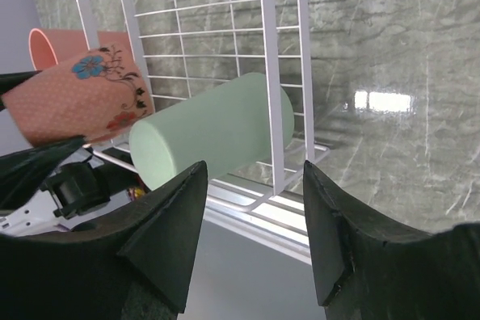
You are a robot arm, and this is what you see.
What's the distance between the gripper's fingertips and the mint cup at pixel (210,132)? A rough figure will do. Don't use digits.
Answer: Ten centimetres.
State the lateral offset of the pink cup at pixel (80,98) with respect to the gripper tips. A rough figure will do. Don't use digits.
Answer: Fifteen centimetres to the left.
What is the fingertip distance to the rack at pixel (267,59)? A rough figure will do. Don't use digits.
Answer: Ten centimetres.
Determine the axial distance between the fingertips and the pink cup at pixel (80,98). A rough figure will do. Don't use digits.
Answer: Ten centimetres.
